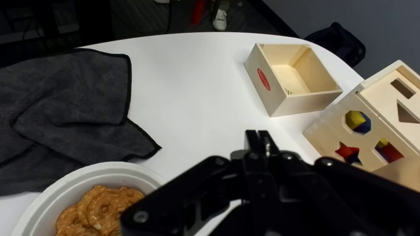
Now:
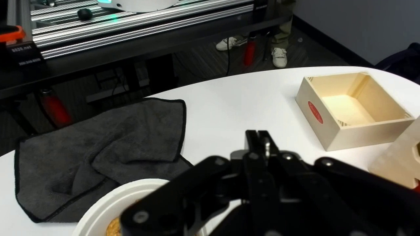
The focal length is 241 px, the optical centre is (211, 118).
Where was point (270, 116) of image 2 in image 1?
[220, 81]
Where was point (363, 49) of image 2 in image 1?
[295, 22]
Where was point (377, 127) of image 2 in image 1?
[313, 97]
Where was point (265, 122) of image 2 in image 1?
[216, 87]
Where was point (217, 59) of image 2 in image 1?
[154, 12]
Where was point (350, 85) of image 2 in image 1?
[293, 55]
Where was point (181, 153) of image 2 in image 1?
[128, 116]
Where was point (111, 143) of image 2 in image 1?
[38, 102]
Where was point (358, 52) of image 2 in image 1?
[289, 24]
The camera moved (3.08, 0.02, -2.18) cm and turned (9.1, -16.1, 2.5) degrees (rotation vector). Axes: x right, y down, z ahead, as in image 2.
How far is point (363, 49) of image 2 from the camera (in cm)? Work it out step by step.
Same point in image 1: (295, 22)
Lens distortion: small
Without the rotation = (295, 22) rotated by (-9.1, 16.1, -2.5) degrees = (370, 48)
Shift in x = 370 − 363 = 7 px, too small to triangulate
Depth by eye ≈ 169.2 cm
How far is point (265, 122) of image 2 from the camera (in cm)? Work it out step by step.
Same point in image 1: (216, 87)
Lens distortion: small
Without the rotation = (216, 87) rotated by (-9.1, 16.1, -2.5) degrees = (285, 123)
Shift in x = 285 − 265 = 20 px
Pixels from centre = 285 − 211 = 74 px
Depth = (focal length × move right − pixels from centre × move ahead) ÷ shift = (241 × 3.08 − 74 × (-2.18)) ÷ 20 = (742.28 − (-161.32)) ÷ 20 = 903.6 ÷ 20 = 45.2 cm
